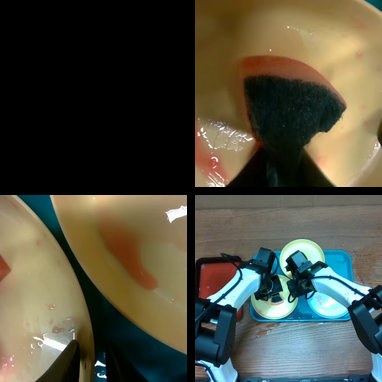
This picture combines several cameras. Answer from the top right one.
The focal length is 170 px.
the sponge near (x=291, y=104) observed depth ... 2.7 inches
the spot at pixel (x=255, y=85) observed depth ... 2.6 inches
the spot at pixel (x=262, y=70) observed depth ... 2.9 inches
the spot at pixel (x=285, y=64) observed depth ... 3.3 inches
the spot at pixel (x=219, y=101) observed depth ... 3.5 inches
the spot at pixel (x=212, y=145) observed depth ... 3.9 inches
